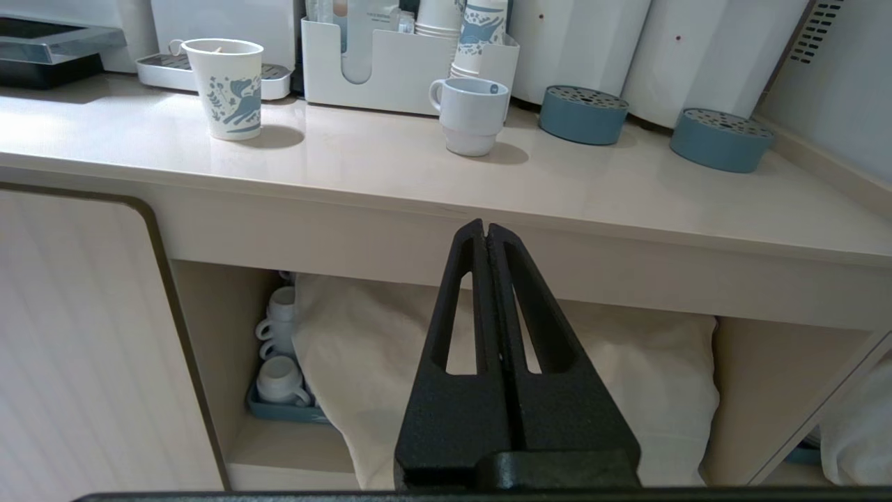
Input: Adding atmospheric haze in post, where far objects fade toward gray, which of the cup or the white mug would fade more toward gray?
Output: the white mug
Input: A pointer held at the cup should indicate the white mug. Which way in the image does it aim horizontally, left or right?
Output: left
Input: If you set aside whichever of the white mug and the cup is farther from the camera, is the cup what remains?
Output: yes
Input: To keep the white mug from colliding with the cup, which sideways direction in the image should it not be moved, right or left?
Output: right
